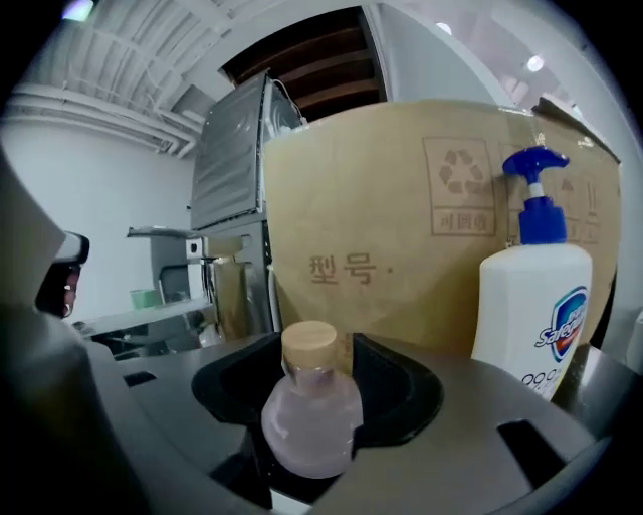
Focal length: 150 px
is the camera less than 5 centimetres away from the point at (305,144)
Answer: no
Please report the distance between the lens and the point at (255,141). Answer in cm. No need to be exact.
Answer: Maybe 47 centimetres.
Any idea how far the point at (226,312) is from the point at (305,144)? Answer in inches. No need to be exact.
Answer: roughly 7 inches
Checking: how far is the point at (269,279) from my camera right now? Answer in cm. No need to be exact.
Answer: About 47 centimetres from the camera.
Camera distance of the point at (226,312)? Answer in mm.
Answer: Depth: 128 millimetres.
